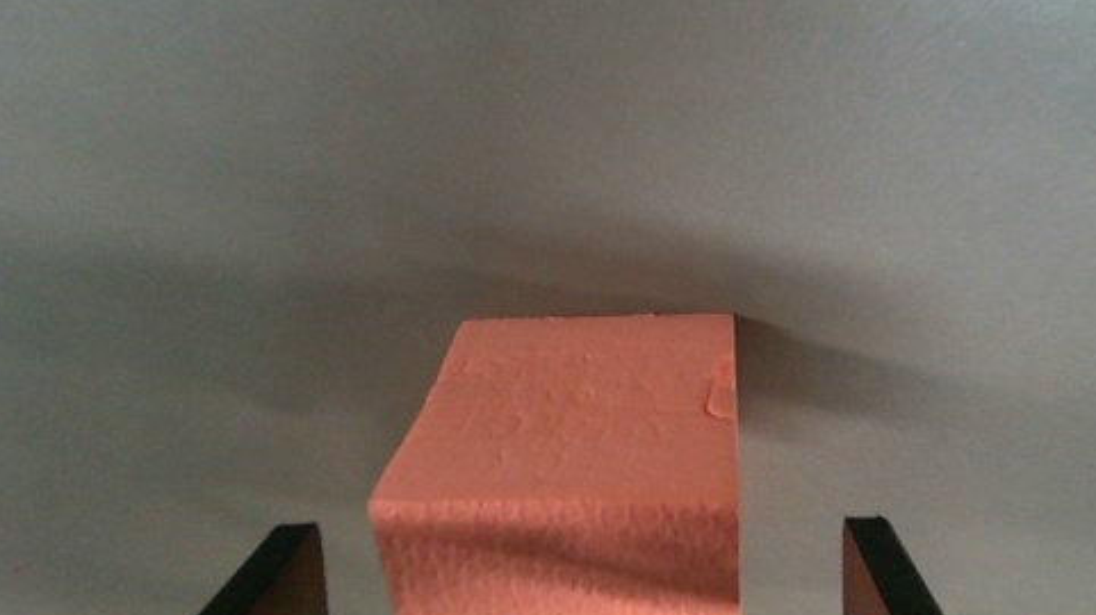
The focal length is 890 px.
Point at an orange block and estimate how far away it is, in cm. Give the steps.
Position in the image: (573, 540)
Edges: (380, 546), (740, 534)
Size in the image = √((740 − 380)² + (546 − 534)²) = 360 px
Real size ≈ 5.8 cm
Distance = focal length × real size ÷ size in the image = 890 × 5.8 ÷ 360 = 14.3 cm
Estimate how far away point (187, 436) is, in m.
0.216
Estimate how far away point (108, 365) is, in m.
0.211
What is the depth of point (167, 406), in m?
0.213
